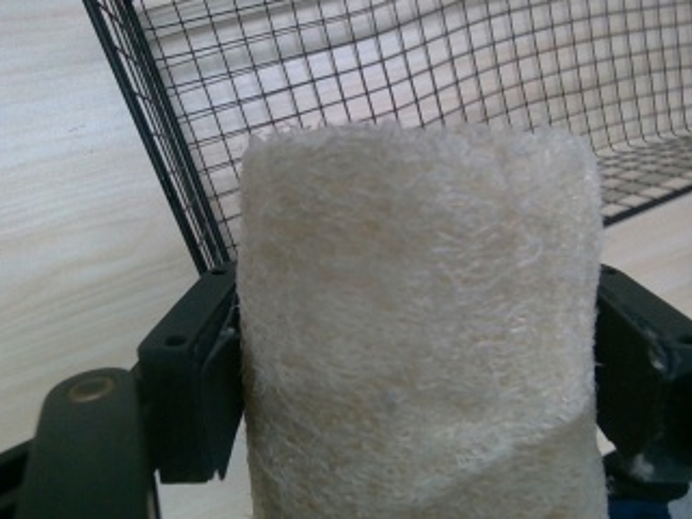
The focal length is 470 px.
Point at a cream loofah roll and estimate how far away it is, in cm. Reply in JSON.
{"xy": [420, 325], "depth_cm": 6.4}
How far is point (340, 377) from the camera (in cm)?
6.6
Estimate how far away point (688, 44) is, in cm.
29.6
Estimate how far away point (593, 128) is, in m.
0.287
